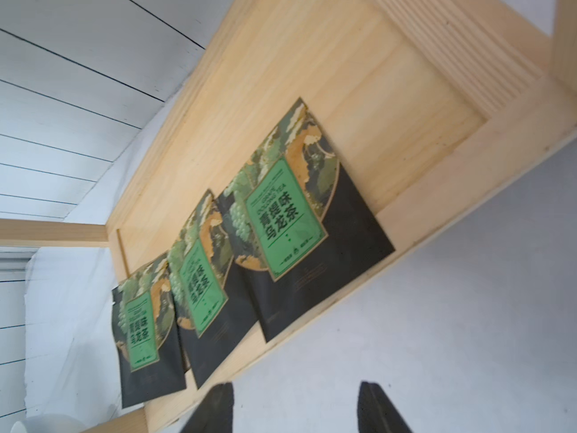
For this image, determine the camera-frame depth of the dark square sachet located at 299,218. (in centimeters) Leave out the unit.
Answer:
14.6
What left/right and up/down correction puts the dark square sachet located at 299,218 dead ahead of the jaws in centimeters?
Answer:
right: 0.1; up: 2.7
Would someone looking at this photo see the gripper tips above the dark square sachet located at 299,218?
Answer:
no
